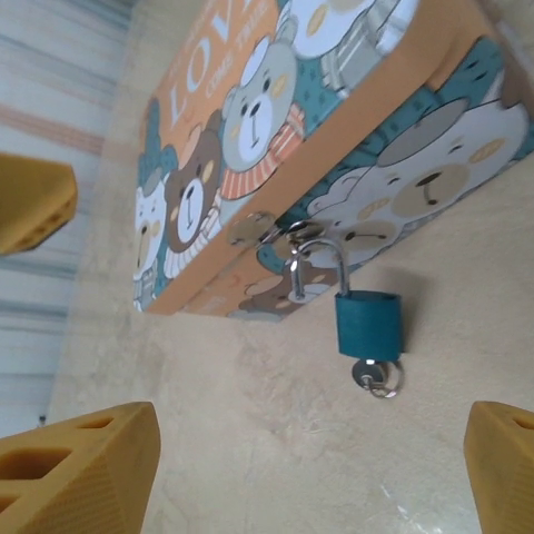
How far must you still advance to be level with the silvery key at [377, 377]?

Looks like 6.4 cm.

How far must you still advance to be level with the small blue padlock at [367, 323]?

Looks like 6.4 cm.

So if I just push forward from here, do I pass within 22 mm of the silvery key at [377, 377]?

No

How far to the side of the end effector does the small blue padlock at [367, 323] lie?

2.0 cm right, approximately.

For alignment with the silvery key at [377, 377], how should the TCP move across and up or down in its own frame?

Move 2.5 cm right and 4.3 cm down.

